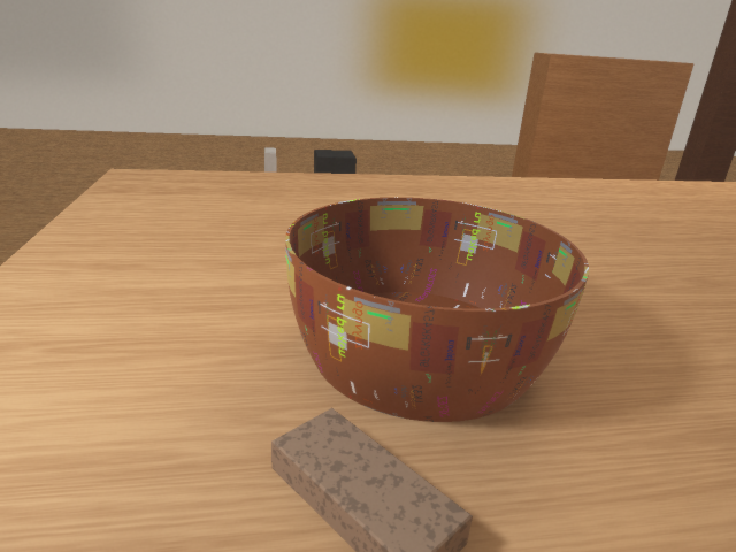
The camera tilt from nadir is 65°.
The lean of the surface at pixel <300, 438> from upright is 90°.
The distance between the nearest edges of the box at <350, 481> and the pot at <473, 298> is 0.02 meters.
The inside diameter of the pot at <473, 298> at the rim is 0.17 meters.
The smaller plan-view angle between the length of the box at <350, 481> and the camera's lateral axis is 46°.
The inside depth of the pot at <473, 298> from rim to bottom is 0.07 meters.
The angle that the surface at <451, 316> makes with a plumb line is 0°.
